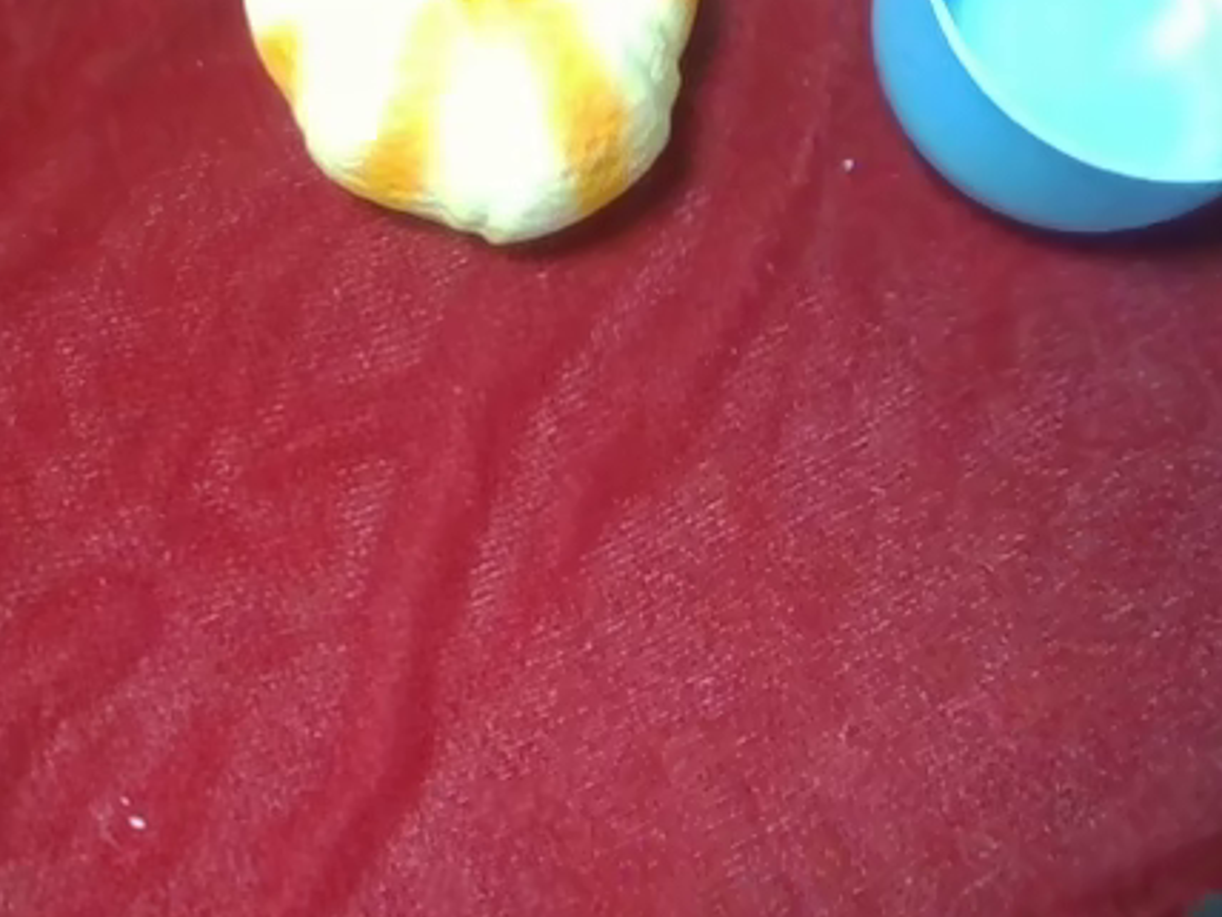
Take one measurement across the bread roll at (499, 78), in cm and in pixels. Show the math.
Real size ≈ 9.5 cm
Edges: (272, 78), (678, 78)
Size in pixels = 678 − 272 = 406 px
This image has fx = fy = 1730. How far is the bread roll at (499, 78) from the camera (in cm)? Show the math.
Distance from the camera = focal length × real size ÷ size in pixels = 1730 × 9.5 ÷ 406 = 40.5 cm
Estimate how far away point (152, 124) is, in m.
0.429
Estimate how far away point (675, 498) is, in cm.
42.4
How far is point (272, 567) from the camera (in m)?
0.416
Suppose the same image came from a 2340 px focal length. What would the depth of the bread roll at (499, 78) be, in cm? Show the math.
Distance from the camera = focal length × real size ÷ size in pixels = 2340 × 9.5 ÷ 406 = 54.8 cm
